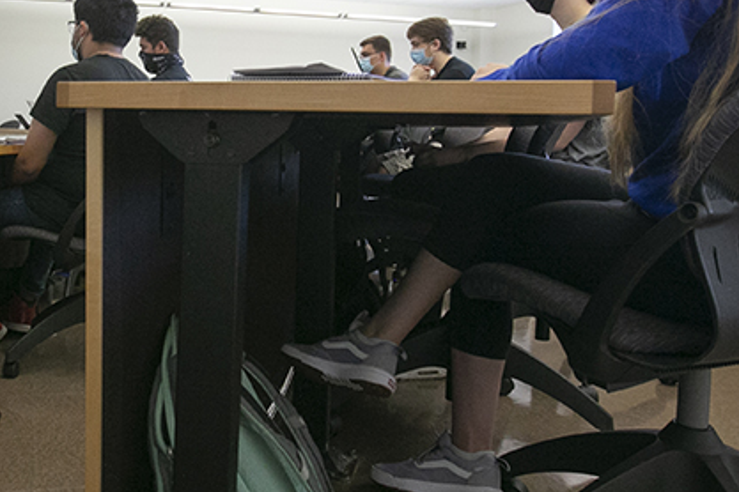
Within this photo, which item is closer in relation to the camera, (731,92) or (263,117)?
(263,117)

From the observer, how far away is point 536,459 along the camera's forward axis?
4.62 feet

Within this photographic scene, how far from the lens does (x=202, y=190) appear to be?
739 millimetres

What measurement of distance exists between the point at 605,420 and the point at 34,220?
173 cm

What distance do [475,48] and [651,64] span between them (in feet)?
37.2

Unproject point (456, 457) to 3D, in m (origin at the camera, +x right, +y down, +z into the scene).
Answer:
(0.14, 0.39, 1.45)

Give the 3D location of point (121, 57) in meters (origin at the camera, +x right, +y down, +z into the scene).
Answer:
(-0.92, -0.70, 2.36)

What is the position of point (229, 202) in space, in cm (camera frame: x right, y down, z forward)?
(-15, -5, 74)

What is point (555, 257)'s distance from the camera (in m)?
1.10

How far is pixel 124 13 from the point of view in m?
2.27

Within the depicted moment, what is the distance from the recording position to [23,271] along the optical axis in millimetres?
2411

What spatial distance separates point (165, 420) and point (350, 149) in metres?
1.04

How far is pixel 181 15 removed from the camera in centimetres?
971

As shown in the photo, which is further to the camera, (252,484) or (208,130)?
(252,484)

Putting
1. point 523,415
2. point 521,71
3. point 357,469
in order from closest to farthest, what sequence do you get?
point 521,71, point 357,469, point 523,415

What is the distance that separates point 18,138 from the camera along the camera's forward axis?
248 centimetres

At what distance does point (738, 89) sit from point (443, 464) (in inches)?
33.5

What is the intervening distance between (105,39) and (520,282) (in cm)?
182

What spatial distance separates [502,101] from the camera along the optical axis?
2.11 ft

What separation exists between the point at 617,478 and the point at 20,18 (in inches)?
388

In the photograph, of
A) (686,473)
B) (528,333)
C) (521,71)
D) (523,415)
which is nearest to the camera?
(521,71)

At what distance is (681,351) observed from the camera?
99cm
